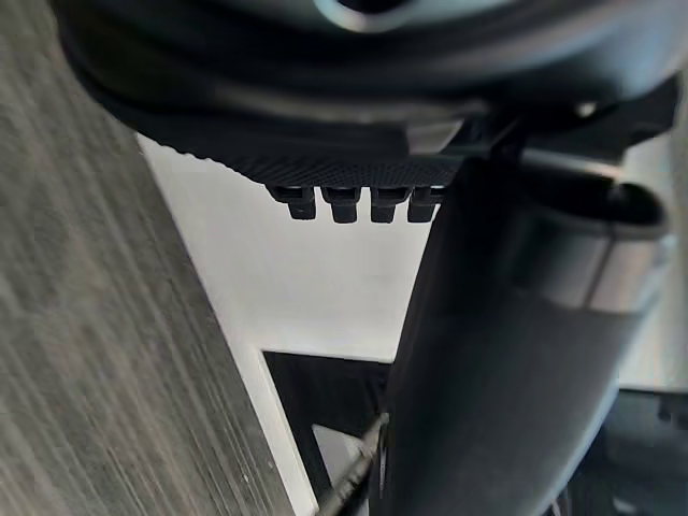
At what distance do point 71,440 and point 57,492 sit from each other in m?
0.080

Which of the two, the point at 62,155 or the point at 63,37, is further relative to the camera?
the point at 62,155

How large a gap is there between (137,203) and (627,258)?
750mm

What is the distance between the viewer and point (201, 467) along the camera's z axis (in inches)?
27.58

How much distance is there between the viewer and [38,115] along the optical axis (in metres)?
0.502

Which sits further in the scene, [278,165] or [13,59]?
[13,59]

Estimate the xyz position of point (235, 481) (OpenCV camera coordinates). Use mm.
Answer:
(-294, 492, 764)

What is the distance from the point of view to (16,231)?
48.0 centimetres

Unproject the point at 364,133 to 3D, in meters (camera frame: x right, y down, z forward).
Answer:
(0.001, -0.022, 0.051)

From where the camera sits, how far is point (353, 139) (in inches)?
2.07

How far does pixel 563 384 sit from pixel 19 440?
71.8cm

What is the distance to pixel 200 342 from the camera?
705 mm

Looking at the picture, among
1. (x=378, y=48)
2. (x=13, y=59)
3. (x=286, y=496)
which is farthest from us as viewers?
(x=286, y=496)

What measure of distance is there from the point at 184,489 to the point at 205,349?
0.286 m

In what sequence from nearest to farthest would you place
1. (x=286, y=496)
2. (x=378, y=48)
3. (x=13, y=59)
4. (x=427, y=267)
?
(x=378, y=48)
(x=427, y=267)
(x=13, y=59)
(x=286, y=496)

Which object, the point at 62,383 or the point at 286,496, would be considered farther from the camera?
the point at 286,496

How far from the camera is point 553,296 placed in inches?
1.74

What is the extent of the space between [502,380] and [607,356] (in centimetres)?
1.5

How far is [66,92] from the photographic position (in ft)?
1.745

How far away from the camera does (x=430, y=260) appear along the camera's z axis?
60 mm

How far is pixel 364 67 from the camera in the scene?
1.67 inches

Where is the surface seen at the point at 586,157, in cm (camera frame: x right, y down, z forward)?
(3.1, -1.6, 4.5)

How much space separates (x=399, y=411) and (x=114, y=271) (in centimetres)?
68.4
